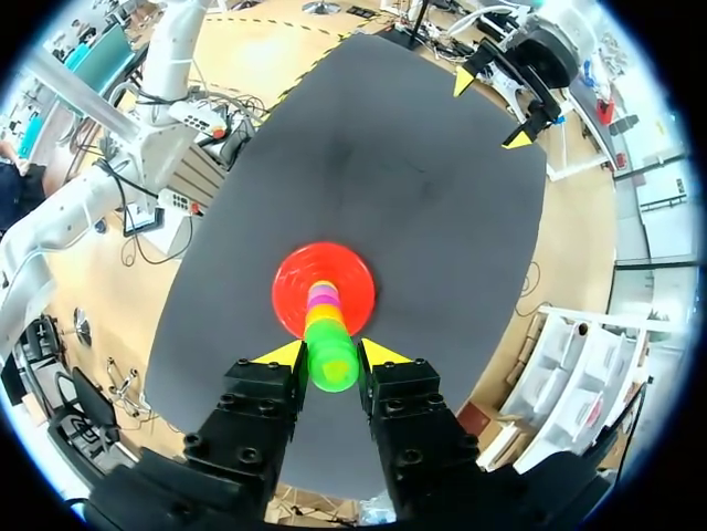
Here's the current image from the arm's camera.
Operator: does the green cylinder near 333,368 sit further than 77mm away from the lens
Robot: Yes.
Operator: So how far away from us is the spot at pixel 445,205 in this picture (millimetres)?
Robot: About 409mm.
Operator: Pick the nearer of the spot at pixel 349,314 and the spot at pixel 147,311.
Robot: The spot at pixel 349,314.
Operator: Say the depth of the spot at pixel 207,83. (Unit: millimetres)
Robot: About 1097mm.
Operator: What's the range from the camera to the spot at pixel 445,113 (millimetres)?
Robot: About 413mm.
